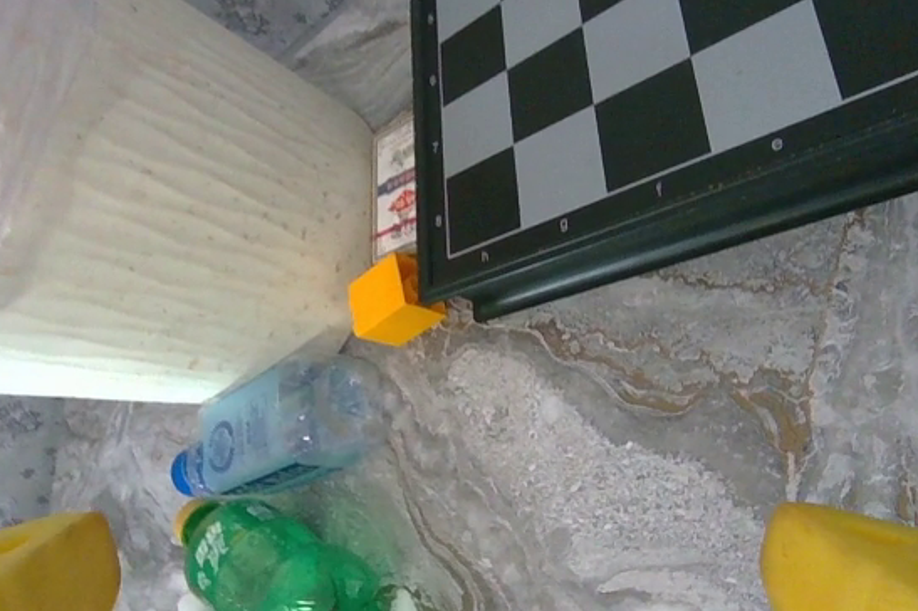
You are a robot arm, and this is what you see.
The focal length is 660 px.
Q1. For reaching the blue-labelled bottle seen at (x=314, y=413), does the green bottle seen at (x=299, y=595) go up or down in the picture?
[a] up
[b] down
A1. [a] up

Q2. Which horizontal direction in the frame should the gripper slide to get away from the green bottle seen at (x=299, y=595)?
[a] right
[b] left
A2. [a] right

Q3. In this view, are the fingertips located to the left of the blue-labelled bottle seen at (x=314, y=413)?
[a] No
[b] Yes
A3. [a] No

